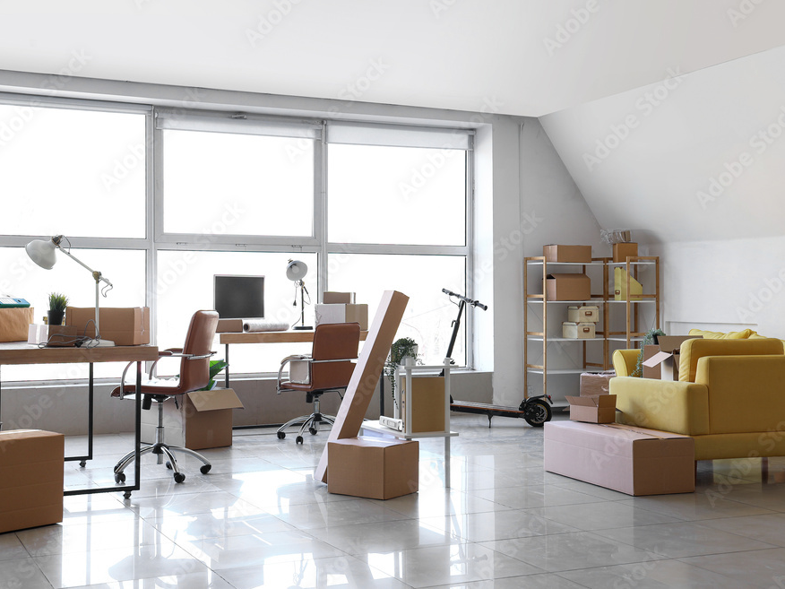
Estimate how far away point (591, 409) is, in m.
5.04
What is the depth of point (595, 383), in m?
7.27
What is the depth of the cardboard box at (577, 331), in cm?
804.7
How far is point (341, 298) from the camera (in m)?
7.03
